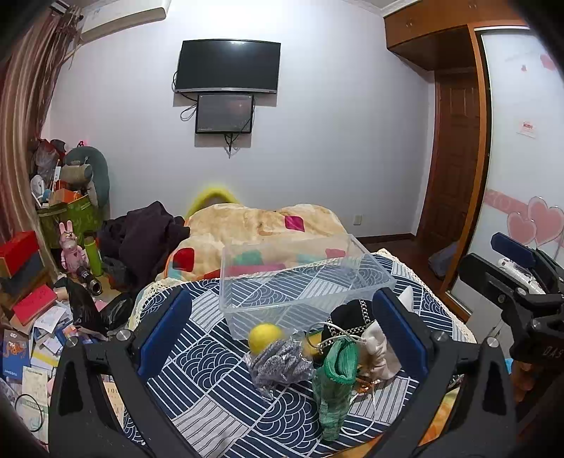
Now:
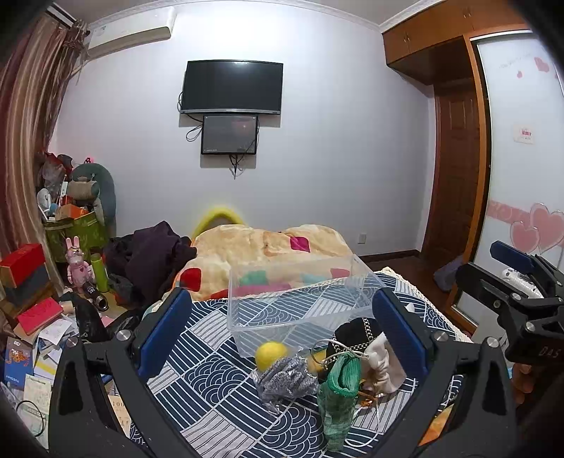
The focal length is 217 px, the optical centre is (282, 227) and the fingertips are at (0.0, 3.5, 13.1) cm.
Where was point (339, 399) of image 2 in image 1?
[336, 387]
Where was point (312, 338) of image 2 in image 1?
[307, 320]
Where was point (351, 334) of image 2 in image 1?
[347, 317]
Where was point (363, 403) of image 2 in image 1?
[359, 390]
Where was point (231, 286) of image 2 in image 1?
[224, 266]
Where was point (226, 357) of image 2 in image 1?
[218, 339]
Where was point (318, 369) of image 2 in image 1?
[313, 353]
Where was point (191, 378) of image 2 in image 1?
[183, 363]
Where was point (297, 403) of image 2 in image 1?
[291, 389]
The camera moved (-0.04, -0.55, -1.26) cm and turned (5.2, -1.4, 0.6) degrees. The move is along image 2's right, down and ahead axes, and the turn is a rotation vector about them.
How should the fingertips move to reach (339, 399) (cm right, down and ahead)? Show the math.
In image 1: (336, 387)
Lens distortion: too large to triangulate
Depth by eye ≈ 13.7 cm
Right of the camera ≈ 4.9 cm
Down from the camera ≈ 14.7 cm
Offset = (right, down, depth) - fingertips = (4.9, 14.7, 13.7) - (0.0, 3.5, 13.1) = (4.9, 11.2, 0.6) cm
Between the fingers? no
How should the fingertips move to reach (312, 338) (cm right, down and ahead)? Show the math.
In image 1: (307, 320)
Lens distortion: too large to triangulate
Depth by eye ≈ 28.6 cm
Right of the camera ≈ 4.4 cm
Down from the camera ≈ 16.2 cm
Offset = (right, down, depth) - fingertips = (4.4, 16.2, 28.6) - (0.0, 3.5, 13.1) = (4.4, 12.7, 15.5) cm
Between the fingers? no
